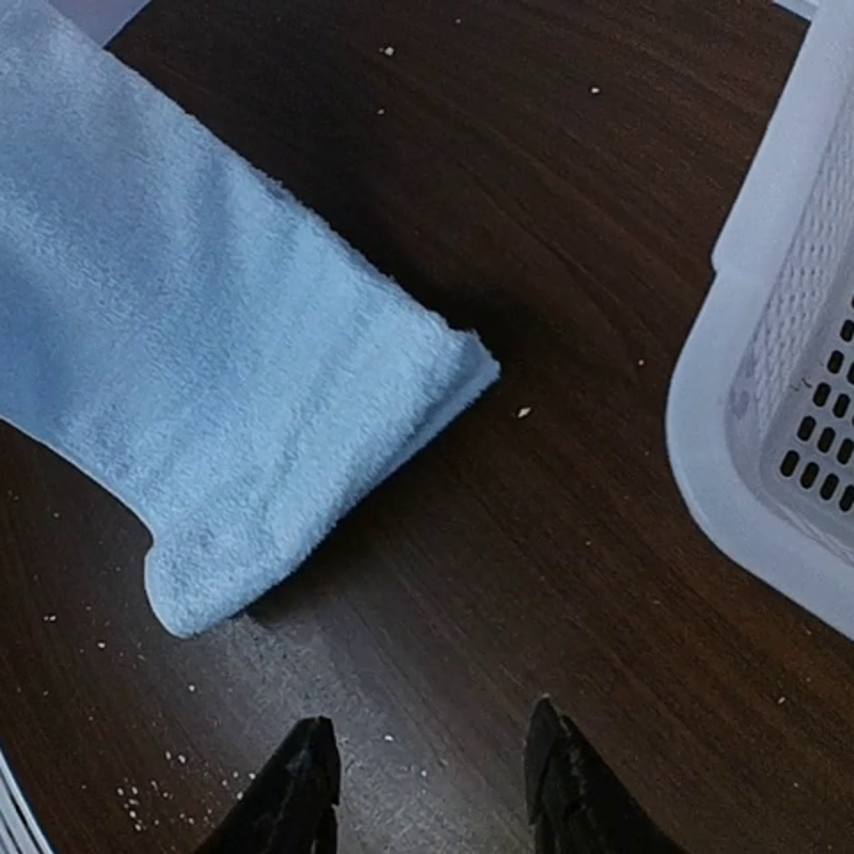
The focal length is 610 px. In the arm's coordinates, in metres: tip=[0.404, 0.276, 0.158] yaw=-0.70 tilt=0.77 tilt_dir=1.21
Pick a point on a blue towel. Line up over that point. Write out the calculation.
Blue towel: pixel (150, 340)
Where the gripper would land: (545, 662)
Error right in the picture ≈ -0.148 m
Error up in the picture ≈ 0.132 m
Picture right, in the arm's axes = (cos(yaw), sin(yaw)) = (cos(-0.70), sin(-0.70)) = (0.765, -0.644)
Picture up, in the arm's axes = (-sin(yaw), cos(yaw)) = (0.644, 0.765)
Move = error right * picture right + error up * picture up = -0.148 * (0.765, -0.644) + 0.132 * (0.644, 0.765) = (-0.028, 0.196) m
Target = tip + move = (0.404, 0.276) + (-0.028, 0.196) = (0.376, 0.472) m
Distance to move = sqrt((-0.028)^2 + 0.196^2) = 0.198 m
Lined up before the move (within 0.02 m)? 0.198 >= 0.02, so no
